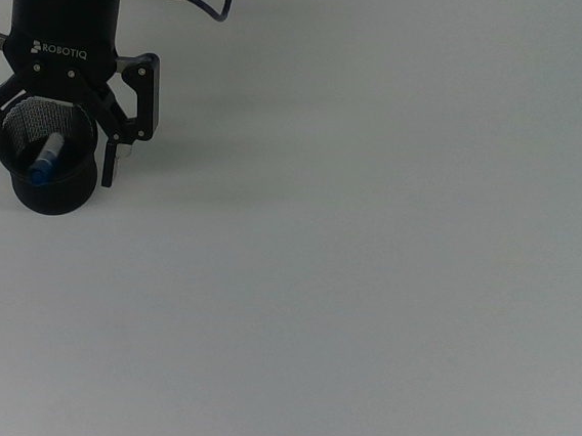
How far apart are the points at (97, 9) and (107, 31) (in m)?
0.020
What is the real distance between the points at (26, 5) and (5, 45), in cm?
4.9
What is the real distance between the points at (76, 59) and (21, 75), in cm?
4.2
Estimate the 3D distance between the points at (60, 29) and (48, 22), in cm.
0.9
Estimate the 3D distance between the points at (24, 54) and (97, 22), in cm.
6.6
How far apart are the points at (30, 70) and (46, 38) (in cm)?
3.9
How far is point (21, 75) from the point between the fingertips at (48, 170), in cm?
8.4
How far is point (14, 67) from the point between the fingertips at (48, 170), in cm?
8.8
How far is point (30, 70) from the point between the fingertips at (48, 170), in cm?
8.9
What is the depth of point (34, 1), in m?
0.613
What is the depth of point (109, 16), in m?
0.630
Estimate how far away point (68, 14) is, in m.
0.611
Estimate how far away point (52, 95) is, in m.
0.661
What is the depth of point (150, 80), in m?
0.643
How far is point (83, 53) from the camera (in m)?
0.646
